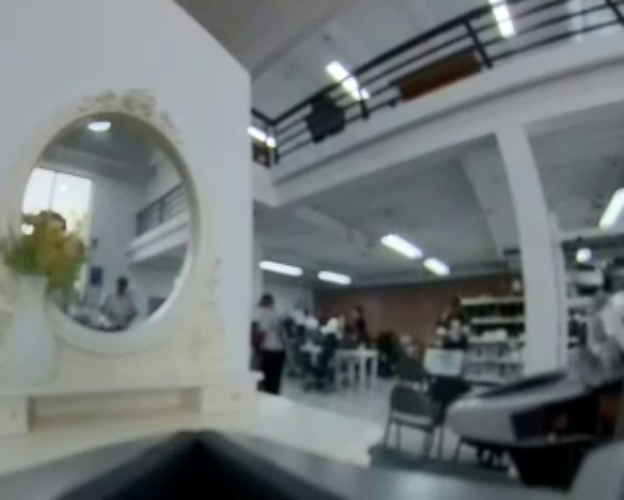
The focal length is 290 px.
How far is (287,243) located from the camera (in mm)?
5381

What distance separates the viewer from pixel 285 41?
12.454 feet

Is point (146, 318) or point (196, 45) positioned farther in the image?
point (196, 45)

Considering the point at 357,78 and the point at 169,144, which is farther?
the point at 357,78

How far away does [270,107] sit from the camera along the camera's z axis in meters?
5.581

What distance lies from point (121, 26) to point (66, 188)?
589mm

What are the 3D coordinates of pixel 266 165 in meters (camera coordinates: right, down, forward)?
(-0.516, -1.042, 3.584)

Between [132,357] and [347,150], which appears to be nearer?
[132,357]

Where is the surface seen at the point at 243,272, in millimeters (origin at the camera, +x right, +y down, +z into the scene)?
(-210, 68, 898)

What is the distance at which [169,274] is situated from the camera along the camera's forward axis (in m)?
0.679

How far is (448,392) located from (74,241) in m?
3.095

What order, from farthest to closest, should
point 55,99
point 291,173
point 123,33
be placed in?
1. point 291,173
2. point 123,33
3. point 55,99

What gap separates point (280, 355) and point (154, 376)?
3.669m

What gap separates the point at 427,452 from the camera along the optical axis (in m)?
2.252

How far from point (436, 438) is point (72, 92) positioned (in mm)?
3357

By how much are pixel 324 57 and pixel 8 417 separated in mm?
6175

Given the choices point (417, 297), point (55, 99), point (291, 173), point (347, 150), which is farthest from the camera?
point (417, 297)

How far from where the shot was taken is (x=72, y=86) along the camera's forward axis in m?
0.513

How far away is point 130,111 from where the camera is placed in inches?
24.59

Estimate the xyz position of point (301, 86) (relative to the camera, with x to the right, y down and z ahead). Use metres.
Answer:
(-0.039, -3.062, 5.384)

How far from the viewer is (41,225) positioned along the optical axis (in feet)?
1.148

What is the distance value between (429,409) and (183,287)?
253.3cm

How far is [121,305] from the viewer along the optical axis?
21.60 inches
